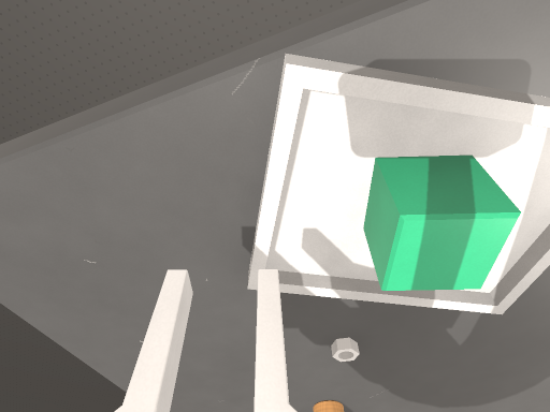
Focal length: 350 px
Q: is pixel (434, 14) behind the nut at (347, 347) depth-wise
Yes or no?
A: no
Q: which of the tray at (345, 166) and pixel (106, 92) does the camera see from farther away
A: That would be pixel (106, 92).
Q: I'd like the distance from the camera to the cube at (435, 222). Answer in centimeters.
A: Somewhere near 11.8 centimeters.
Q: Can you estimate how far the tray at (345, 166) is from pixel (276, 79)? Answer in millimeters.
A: Estimated: 47 millimeters.
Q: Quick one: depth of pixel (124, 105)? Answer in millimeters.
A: About 148 millimeters.
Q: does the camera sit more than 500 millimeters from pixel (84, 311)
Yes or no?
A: no
